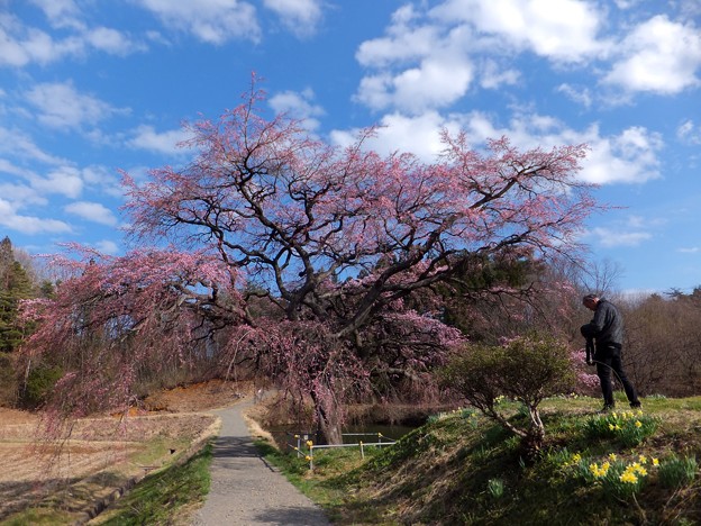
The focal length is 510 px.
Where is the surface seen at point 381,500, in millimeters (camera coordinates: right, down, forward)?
(486, 3739, 7965)

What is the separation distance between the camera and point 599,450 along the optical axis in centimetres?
543

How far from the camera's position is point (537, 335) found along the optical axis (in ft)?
19.5

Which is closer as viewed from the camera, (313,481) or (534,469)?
(534,469)

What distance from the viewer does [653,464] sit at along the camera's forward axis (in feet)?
15.4

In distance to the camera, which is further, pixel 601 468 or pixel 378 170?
pixel 378 170

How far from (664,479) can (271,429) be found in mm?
29504

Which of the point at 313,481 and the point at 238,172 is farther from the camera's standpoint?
the point at 238,172

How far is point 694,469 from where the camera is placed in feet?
13.7

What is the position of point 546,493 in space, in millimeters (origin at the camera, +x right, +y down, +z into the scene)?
(2023, 2382, 5223)

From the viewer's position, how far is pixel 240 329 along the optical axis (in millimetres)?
11742

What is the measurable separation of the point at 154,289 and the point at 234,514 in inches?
180

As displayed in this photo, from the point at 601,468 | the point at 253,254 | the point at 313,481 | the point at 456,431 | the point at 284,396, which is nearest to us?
the point at 601,468

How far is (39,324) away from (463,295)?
1152cm

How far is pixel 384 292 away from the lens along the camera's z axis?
15766mm

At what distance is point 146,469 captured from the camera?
21.3m

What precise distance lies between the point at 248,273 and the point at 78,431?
646cm

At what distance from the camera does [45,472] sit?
34.1ft

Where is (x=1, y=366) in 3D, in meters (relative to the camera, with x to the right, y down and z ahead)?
(-27.33, 8.14, 39.66)

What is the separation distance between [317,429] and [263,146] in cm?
799

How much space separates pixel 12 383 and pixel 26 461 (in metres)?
18.1

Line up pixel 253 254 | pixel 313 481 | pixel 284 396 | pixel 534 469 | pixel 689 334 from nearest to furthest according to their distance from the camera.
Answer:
pixel 534 469 → pixel 313 481 → pixel 284 396 → pixel 253 254 → pixel 689 334

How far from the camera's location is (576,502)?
4797 mm
